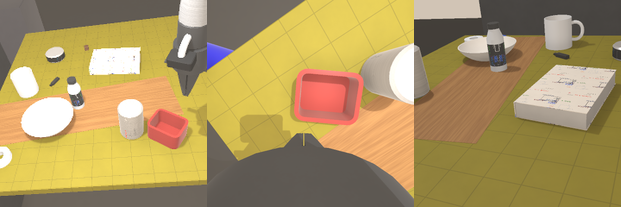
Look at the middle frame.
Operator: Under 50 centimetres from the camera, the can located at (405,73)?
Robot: Yes
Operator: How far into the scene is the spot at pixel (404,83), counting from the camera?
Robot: 19.0 centimetres
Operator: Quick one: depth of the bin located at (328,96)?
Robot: 30.0 centimetres
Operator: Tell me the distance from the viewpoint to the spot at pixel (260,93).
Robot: 29.9 centimetres
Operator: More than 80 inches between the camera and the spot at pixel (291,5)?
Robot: No
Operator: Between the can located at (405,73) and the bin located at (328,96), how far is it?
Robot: 13.7 centimetres
